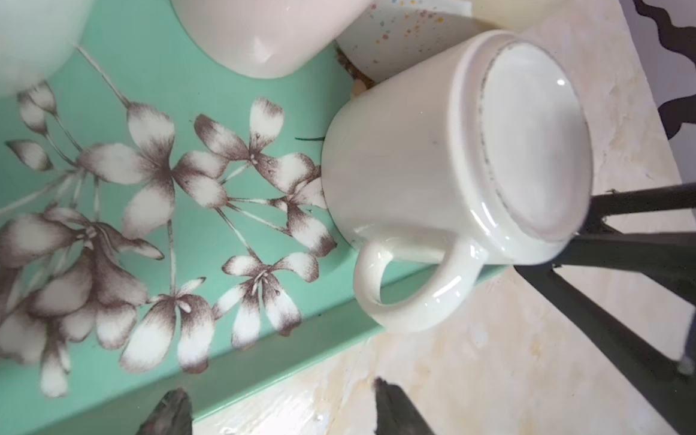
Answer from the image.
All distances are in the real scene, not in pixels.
dist the spot at x=129, y=368 to the spot at x=1, y=231: 2.5 inches
Distance (the spot at x=311, y=279, the spot at x=452, y=238): 2.8 inches
camera range to the spot at x=311, y=279: 7.6 inches
the spot at x=82, y=350 depth from viewpoint: 5.1 inches
real distance the spot at x=302, y=8 to the spot at x=82, y=350: 5.4 inches
the spot at x=333, y=242 vs the spot at x=302, y=8 farther: the spot at x=333, y=242
foreground pick, the spot at x=1, y=231 vs the spot at x=129, y=368: the spot at x=1, y=231
